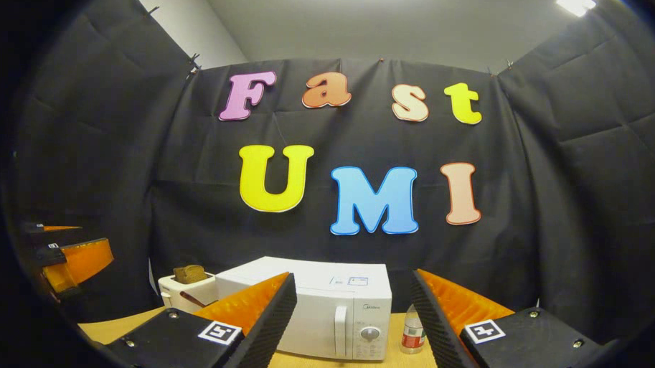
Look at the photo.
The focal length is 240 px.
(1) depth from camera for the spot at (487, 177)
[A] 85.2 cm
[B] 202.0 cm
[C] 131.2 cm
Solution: [A]
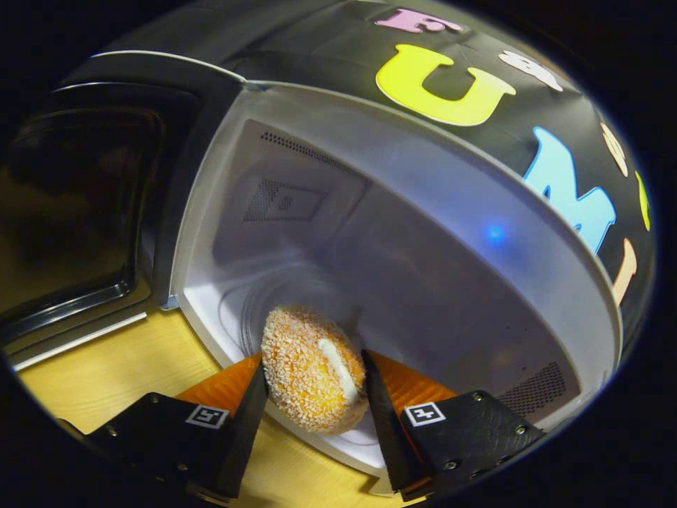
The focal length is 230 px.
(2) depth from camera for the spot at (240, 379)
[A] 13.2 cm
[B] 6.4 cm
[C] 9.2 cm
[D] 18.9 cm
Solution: [C]
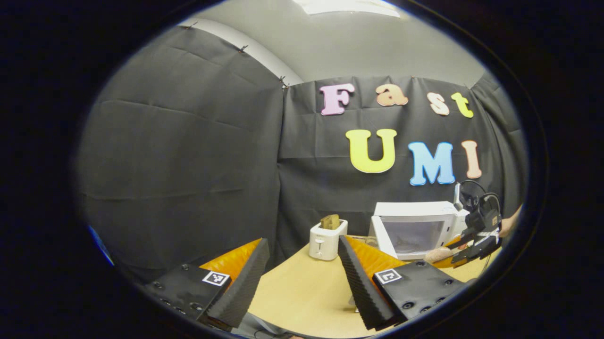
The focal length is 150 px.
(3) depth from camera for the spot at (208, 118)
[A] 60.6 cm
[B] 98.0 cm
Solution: [A]
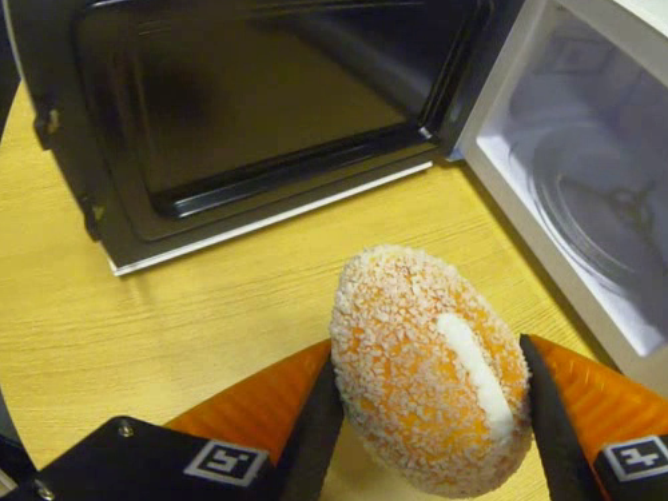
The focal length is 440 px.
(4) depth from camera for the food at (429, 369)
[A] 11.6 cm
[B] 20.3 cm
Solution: [A]
